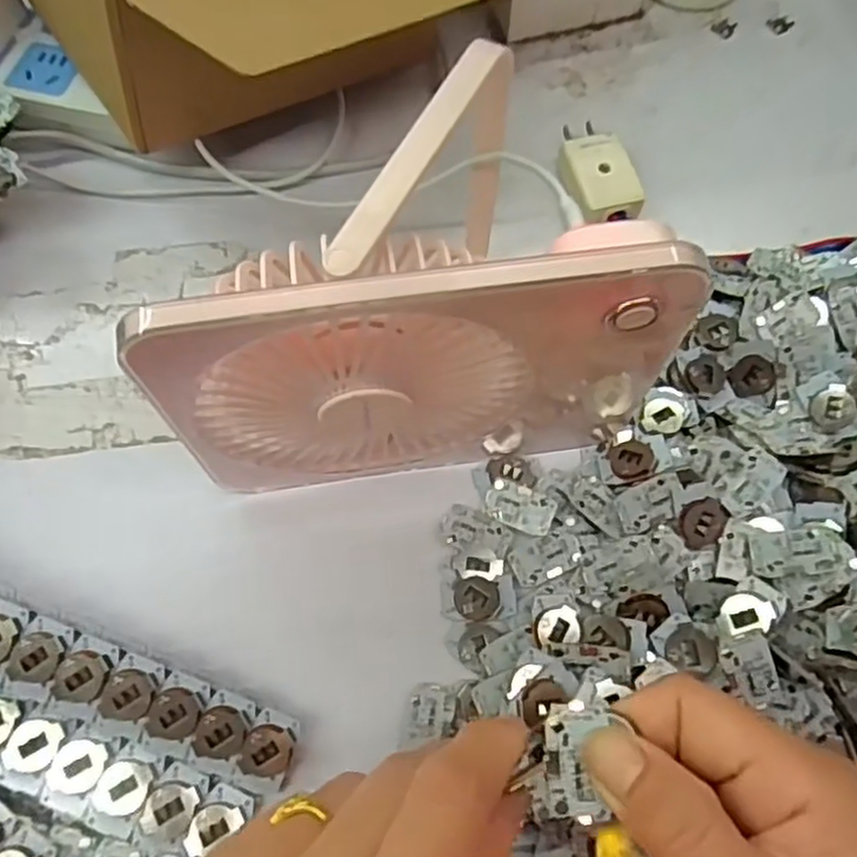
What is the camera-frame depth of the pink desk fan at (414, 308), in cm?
27.1
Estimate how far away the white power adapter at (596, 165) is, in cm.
37.2
